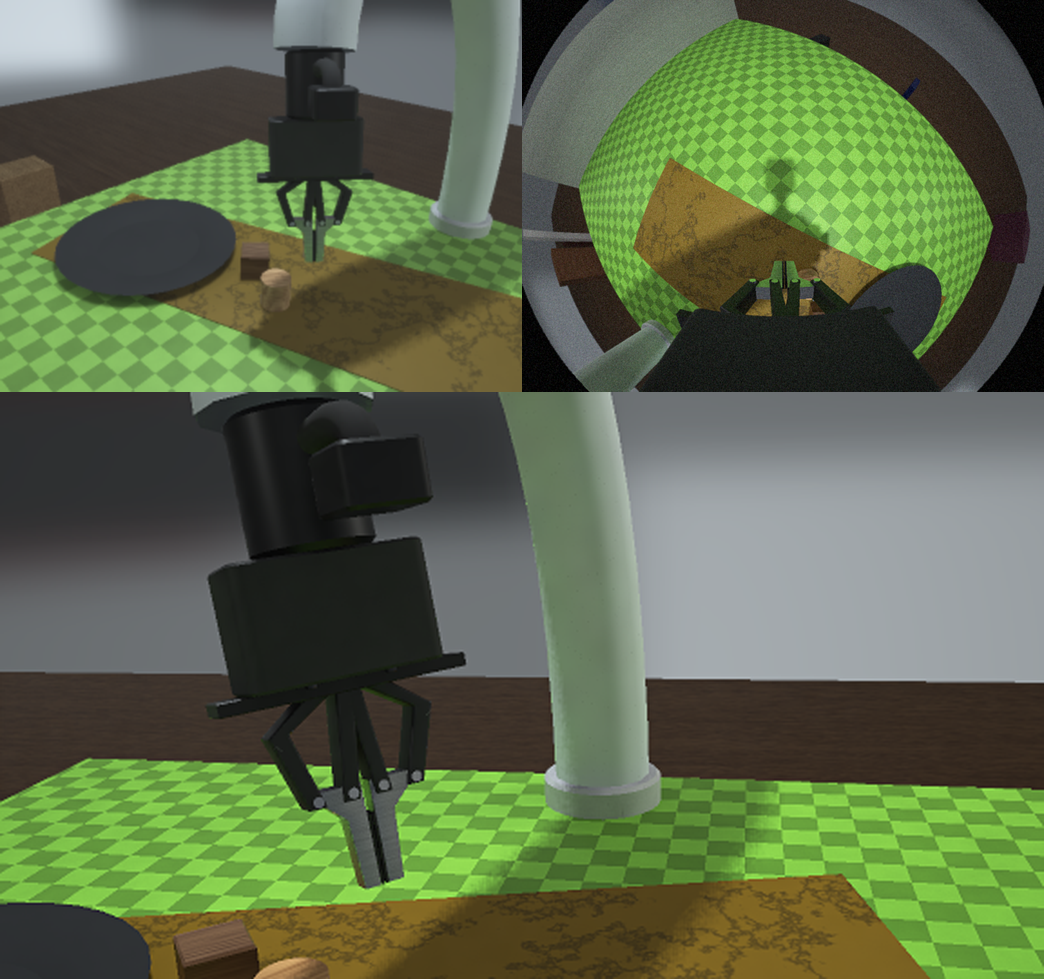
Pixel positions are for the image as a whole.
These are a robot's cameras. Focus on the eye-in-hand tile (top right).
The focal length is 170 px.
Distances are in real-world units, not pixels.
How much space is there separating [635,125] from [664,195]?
243 mm

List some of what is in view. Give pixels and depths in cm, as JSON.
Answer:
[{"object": "plate", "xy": [907, 301], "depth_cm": 20.7}]

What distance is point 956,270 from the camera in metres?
0.211

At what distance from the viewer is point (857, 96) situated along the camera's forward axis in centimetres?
27.5

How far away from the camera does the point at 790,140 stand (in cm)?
26.4

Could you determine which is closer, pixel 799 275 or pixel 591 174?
pixel 799 275

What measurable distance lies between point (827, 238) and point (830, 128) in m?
0.178

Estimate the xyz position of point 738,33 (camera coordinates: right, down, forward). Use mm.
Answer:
(-131, -476, 330)

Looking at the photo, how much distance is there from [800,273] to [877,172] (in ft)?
0.651

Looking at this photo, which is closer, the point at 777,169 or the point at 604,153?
the point at 777,169

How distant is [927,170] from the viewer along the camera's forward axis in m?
0.248

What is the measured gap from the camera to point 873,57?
4.644ft

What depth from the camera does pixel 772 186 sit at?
0.254 m

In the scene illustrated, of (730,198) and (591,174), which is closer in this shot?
(730,198)

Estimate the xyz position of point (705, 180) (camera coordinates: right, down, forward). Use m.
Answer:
(-0.127, -0.025, 0.258)

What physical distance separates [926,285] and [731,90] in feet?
1.735

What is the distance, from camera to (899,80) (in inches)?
53.13

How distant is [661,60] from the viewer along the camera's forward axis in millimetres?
308
